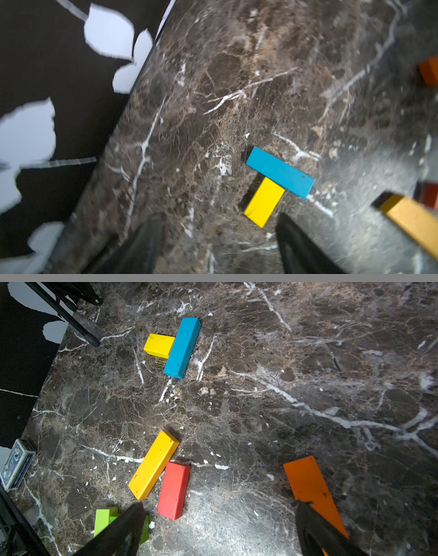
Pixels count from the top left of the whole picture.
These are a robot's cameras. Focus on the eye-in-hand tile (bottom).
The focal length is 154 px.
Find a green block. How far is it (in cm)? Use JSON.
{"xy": [105, 519], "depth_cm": 22.4}
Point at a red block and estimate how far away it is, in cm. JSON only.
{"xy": [174, 491], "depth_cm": 19.2}
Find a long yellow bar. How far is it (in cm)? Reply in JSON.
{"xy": [154, 465], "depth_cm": 21.1}
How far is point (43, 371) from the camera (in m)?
0.446
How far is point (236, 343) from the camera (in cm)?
21.9
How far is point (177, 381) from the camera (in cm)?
24.5
